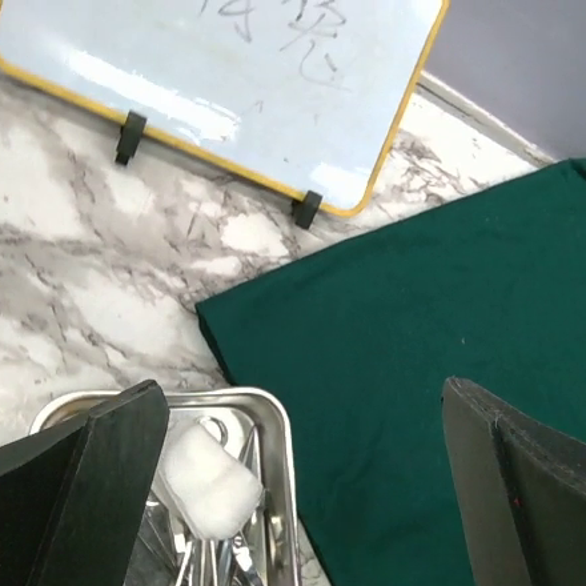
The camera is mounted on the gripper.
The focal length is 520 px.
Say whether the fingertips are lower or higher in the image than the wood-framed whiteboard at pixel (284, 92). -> lower
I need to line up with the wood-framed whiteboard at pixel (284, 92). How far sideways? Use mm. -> left: 25 millimetres
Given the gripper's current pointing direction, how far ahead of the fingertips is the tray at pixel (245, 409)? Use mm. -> 121 millimetres
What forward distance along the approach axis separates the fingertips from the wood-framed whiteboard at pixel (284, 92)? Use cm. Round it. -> 32 centimetres
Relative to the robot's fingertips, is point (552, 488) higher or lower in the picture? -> lower
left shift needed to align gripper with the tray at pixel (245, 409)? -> yes
